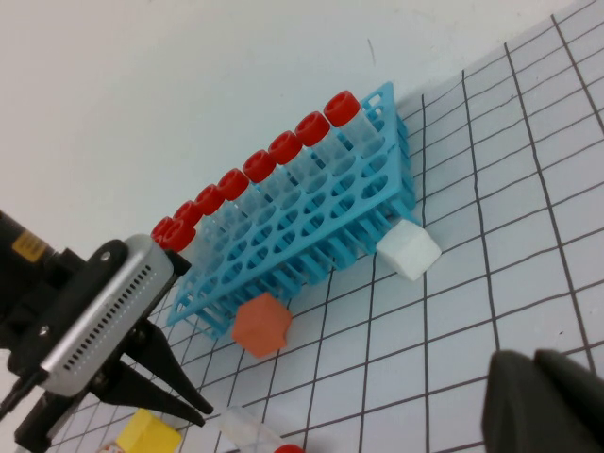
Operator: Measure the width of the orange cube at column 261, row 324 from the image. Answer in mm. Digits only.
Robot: 51
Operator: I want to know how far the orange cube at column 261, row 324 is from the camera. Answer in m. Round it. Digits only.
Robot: 0.44
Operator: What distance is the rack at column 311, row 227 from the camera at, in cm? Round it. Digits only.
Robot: 47
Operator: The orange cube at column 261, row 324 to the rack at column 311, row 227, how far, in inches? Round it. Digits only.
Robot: 4
